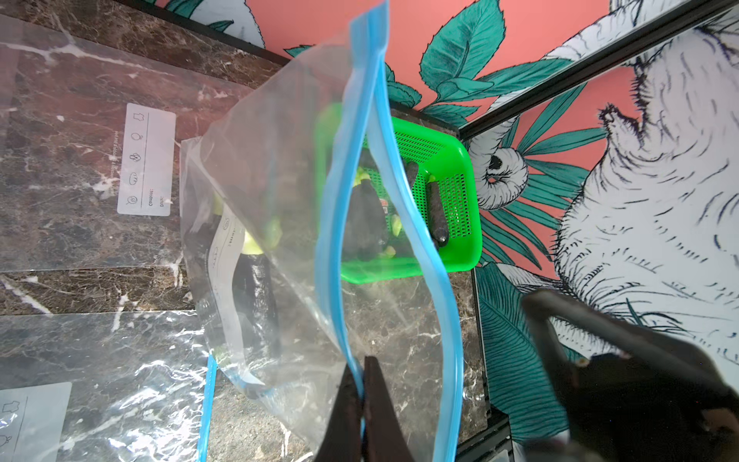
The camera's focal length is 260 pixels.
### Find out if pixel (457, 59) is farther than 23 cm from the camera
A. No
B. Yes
B

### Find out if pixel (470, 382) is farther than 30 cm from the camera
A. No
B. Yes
B

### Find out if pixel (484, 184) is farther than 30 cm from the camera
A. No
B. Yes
B

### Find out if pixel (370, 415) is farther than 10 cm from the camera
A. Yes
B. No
B

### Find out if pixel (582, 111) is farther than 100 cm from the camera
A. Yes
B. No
B

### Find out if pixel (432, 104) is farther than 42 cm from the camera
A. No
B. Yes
B

